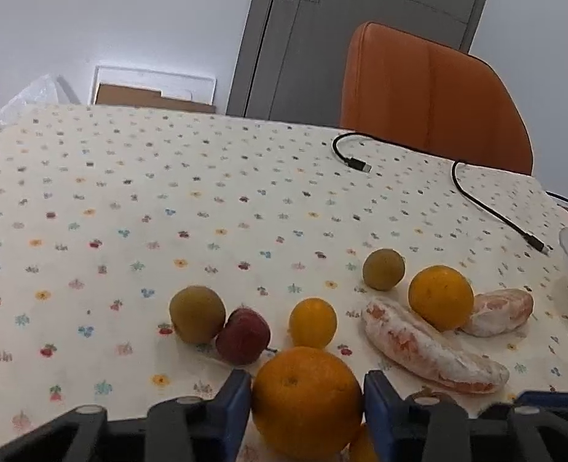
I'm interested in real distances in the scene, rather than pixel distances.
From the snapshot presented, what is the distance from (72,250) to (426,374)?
0.20 metres

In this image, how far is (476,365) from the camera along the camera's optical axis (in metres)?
0.20

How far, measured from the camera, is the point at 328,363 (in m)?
0.15

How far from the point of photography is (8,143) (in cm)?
35.0

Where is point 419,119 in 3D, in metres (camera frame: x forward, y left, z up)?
(0.738, -0.226, 0.192)

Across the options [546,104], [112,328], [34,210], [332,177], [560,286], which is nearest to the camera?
[112,328]

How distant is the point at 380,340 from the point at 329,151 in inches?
12.15

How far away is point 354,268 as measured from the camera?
296 mm

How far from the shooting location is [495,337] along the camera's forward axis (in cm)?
25.9

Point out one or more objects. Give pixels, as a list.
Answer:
- small orange (370, 456)

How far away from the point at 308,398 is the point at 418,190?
0.36 meters

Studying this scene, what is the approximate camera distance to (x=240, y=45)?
1588 millimetres

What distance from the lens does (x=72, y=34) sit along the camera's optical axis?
1463mm

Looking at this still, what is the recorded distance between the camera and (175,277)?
245mm

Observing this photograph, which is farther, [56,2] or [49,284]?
[56,2]

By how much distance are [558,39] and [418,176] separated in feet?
3.80

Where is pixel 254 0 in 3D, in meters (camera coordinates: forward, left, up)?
(1.509, 0.114, 0.834)

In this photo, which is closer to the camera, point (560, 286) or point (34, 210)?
point (34, 210)
